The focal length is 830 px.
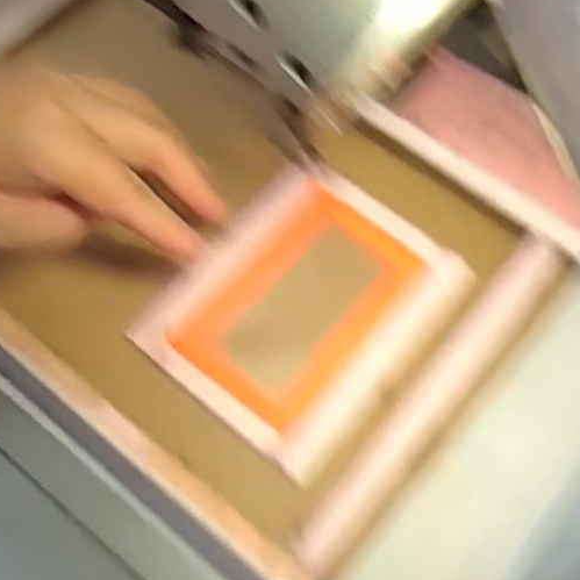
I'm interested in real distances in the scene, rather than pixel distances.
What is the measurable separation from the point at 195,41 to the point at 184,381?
0.451 feet

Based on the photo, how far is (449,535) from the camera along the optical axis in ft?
1.05

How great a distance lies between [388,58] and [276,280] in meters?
0.13

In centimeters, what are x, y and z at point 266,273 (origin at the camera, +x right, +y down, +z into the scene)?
(-1.0, -0.7, 36.1)

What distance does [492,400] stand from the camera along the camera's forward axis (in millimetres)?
340

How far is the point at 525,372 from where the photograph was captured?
13.63 inches

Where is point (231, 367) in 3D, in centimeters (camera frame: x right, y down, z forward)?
(-2.4, 3.2, 34.1)

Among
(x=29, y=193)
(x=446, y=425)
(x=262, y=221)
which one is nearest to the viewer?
(x=29, y=193)

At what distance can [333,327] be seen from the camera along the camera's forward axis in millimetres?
352

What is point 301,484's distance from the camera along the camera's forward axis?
1.047 feet

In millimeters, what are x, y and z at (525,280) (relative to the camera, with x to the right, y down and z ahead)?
(101, -4, 360)

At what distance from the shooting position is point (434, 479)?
325 mm

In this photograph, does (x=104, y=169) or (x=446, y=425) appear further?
(x=446, y=425)

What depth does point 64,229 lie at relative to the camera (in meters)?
0.31

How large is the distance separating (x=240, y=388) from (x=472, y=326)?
100mm

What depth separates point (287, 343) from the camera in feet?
1.14

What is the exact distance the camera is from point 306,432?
329 mm

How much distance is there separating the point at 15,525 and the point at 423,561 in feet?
0.50

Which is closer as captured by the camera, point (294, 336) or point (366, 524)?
point (366, 524)

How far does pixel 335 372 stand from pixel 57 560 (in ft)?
0.43

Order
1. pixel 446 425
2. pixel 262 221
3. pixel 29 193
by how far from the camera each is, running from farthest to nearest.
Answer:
pixel 262 221 → pixel 446 425 → pixel 29 193

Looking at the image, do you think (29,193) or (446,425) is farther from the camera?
(446,425)

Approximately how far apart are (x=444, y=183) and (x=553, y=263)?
0.193 feet
